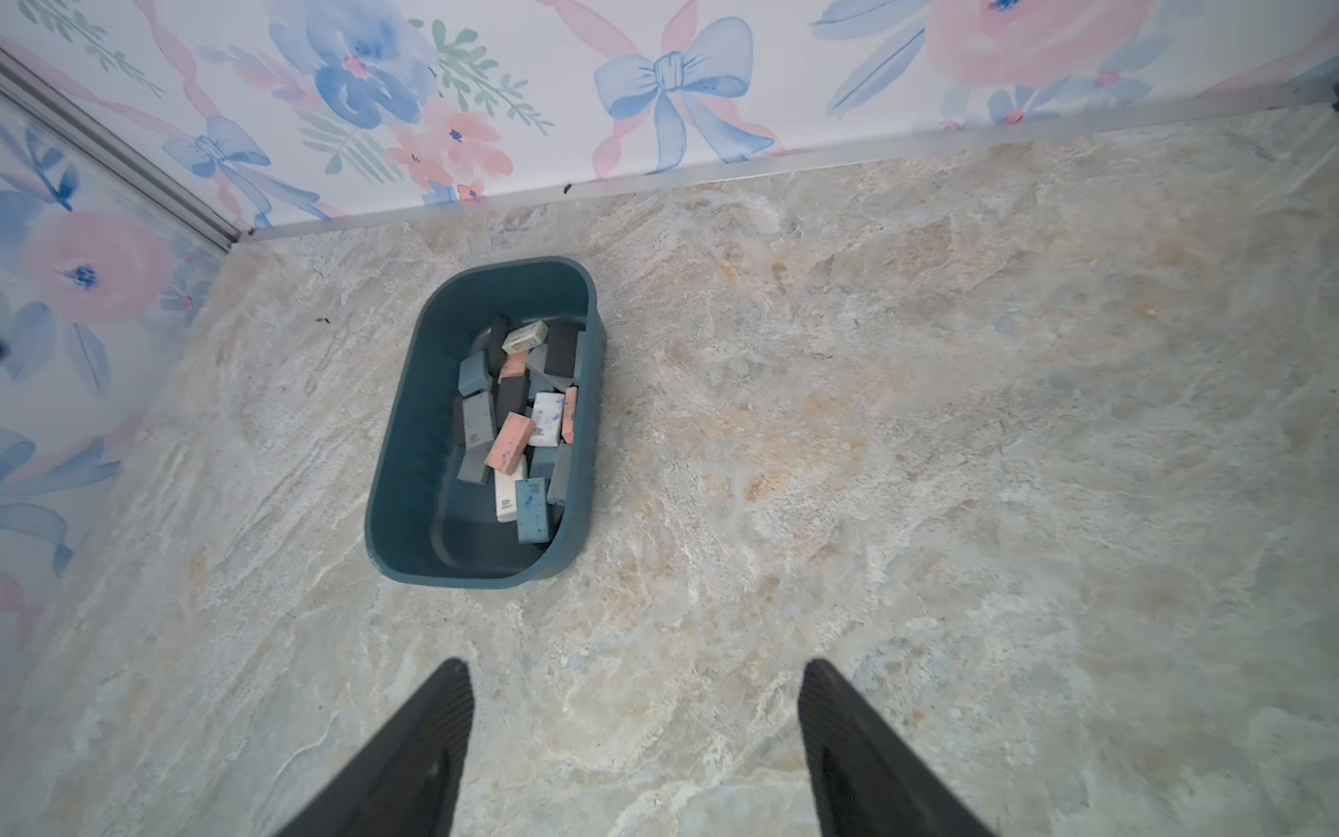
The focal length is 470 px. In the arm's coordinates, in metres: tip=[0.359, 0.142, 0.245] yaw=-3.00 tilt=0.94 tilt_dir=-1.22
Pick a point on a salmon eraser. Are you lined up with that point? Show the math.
Salmon eraser: at (510, 439)
Going straight down, the gripper lands at: (739, 670)
Offset right in the picture ≈ -0.162 m
Offset up in the picture ≈ 0.150 m
Picture right, in the arm's axes = (cos(yaw), sin(yaw)) = (cos(-3.00), sin(-3.00)) = (-0.990, -0.141)
Picture up, in the arm's axes = (-sin(yaw), cos(yaw)) = (0.141, -0.990)
Move = offset right * picture right + offset up * picture up = -0.162 * (-0.990, -0.141) + 0.150 * (0.141, -0.990) = (0.182, -0.126) m
Goal = tip + move = (0.359, 0.142) + (0.182, -0.126) = (0.541, 0.016) m
Length of the move = sqrt(0.182^2 + (-0.126)^2) = 0.221 m
Lined up (within 0.02 m)? 0.221 >= 0.02, so no
